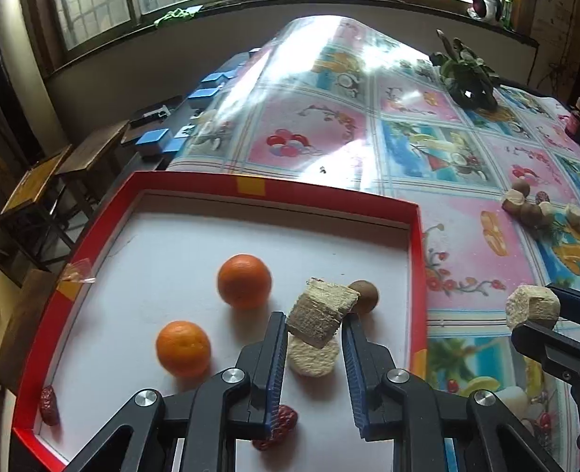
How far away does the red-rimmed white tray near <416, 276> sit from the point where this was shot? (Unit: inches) 7.1 inches
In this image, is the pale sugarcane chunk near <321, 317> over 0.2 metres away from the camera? no
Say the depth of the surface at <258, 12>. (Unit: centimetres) 97.4 centimetres
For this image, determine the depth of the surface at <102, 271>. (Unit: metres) 0.213 metres
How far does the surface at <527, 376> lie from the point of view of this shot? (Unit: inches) 5.4 inches
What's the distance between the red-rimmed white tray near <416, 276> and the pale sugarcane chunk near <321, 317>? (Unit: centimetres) 10.6 centimetres
